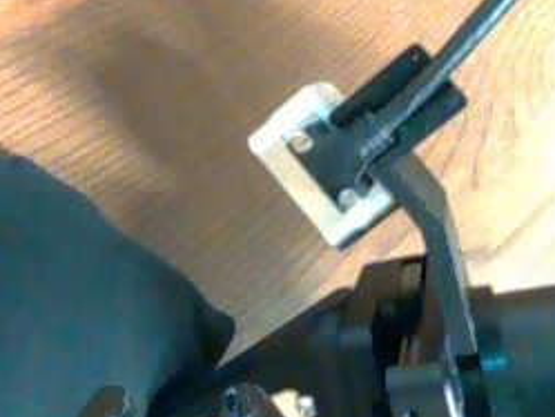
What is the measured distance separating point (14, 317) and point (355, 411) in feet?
0.321

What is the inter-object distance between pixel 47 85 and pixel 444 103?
0.151 meters

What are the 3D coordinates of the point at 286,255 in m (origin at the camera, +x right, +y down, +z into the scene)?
(0.003, 0.021, 0.330)

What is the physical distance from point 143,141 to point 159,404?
10.8 cm

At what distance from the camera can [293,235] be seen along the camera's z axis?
1.104ft

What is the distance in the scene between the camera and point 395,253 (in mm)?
384

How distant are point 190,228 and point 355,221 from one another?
115mm

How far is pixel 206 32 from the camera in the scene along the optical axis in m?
0.332

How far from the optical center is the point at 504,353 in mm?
190

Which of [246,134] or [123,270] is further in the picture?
[246,134]

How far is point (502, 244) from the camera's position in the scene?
46.5 cm

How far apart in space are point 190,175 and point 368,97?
0.421 feet

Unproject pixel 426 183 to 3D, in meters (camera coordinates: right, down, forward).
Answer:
(0.038, -0.007, 0.194)

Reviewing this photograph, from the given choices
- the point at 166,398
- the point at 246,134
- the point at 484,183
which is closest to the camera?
the point at 166,398

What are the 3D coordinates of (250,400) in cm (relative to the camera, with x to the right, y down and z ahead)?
(-0.4, 2.3, 8.9)

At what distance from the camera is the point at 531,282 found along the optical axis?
0.475 m

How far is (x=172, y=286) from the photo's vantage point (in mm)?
248

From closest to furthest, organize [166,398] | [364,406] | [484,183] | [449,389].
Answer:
[449,389]
[364,406]
[166,398]
[484,183]

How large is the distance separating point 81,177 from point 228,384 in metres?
0.098

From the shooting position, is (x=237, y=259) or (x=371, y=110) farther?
(x=237, y=259)

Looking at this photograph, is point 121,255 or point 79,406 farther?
point 121,255

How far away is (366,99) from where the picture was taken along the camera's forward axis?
0.190 meters

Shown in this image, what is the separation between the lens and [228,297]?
29.9cm
